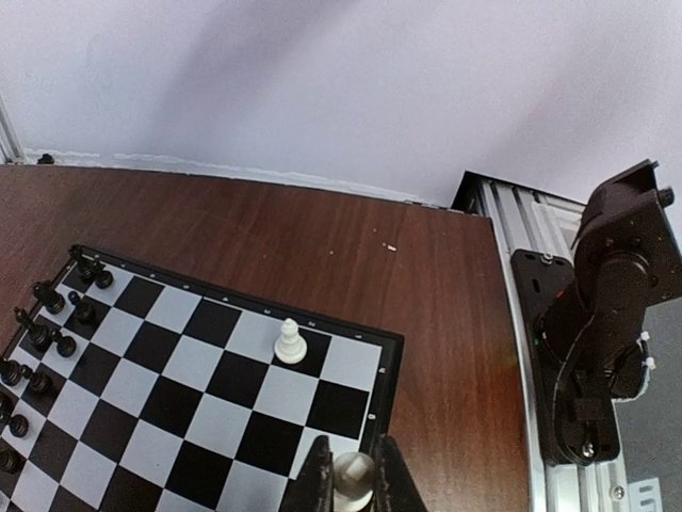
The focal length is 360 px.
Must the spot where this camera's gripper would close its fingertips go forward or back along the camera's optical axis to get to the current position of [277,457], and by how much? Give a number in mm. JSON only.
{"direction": "forward", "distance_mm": 81}

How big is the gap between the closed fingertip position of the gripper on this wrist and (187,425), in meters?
0.133

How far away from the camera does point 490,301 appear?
11.16 inches

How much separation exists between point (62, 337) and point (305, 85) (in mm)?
315

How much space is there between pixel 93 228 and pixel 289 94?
0.795 ft

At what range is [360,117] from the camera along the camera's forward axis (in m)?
0.359

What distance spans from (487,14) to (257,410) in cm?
36.8

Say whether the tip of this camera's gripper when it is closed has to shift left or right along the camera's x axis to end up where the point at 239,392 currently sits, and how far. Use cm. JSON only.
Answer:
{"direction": "left", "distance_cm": 6.7}

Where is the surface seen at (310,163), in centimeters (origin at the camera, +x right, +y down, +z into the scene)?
(-4.6, -12.0, 40.8)

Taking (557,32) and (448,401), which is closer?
(448,401)

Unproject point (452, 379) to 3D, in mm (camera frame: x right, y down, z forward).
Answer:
(71, 79, 235)

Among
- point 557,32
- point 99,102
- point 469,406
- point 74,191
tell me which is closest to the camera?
point 469,406

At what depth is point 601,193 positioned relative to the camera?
191 millimetres

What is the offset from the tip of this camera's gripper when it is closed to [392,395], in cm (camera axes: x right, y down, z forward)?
(2.5, 2.5, 11.5)

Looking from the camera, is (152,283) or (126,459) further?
(152,283)

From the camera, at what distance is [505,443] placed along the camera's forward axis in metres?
0.205

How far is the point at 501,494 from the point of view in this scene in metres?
0.182

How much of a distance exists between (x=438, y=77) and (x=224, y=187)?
24.1cm

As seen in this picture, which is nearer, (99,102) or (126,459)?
(126,459)

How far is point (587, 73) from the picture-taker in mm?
276

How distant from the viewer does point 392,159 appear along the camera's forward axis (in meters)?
0.393

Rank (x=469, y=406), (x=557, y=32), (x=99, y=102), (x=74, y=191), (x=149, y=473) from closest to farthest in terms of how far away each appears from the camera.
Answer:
(x=149, y=473) < (x=469, y=406) < (x=557, y=32) < (x=74, y=191) < (x=99, y=102)

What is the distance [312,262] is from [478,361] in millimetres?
151

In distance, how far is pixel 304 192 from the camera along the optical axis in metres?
0.348

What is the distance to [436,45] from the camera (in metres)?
0.289

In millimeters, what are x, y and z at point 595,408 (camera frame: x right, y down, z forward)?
(179, 104, 206)

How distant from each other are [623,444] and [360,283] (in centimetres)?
25.3
